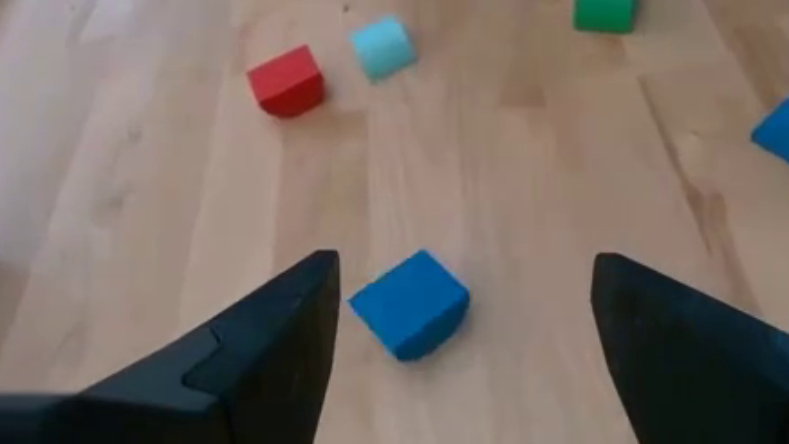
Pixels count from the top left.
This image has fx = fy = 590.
Input: is the blue cube seen at column 408, row 305 too wide for a gripper opening of 9 centimeters?
Output: nope
Input: Quick one: is the pale blue block seen at column 381, row 42 closer to the lens than the blue cube seen at column 408, row 305, or farther?
Output: farther
Input: As the image shows it, is the blue cube seen at column 408, row 305 left or right of the red block seen at column 286, row 78?
Output: right
Input: When the pale blue block seen at column 381, row 42 is moved to the blue cube seen at column 408, row 305, is the motion up or down in the image?
Output: down
Input: Given a 1.3 centimeters finger opening, is the pale blue block seen at column 381, row 42 narrow enough?
Output: nope
Input: Can you tell me if the red block seen at column 286, row 78 is too wide for a gripper that opens to 2 centimeters?
Output: yep
Input: To get the red block seen at column 286, row 78 onto the blue cube seen at column 408, row 305, is the required image direction down or up?
Output: down
